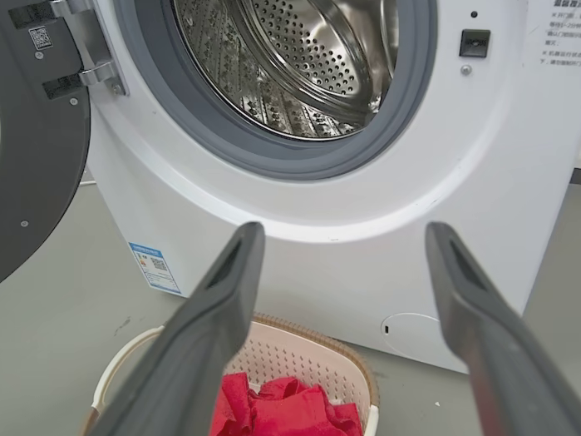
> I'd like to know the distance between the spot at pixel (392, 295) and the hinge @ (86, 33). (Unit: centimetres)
My estimate is 47.5 cm.
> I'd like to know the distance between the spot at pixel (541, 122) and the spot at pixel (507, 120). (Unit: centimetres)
My estimate is 2.7 cm.
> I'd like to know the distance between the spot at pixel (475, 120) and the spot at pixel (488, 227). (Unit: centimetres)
My estimate is 11.4 cm.
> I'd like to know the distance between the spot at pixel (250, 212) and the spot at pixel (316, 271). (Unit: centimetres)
My estimate is 11.9 cm.
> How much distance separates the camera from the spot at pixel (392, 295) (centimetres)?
Around 52.6 cm.
